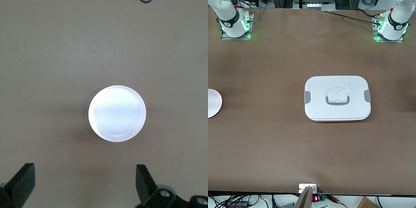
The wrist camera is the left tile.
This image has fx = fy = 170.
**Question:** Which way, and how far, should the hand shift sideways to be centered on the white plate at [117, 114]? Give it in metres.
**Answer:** right: 0.077 metres

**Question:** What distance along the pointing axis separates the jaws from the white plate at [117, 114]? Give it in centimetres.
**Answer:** 40.1 centimetres

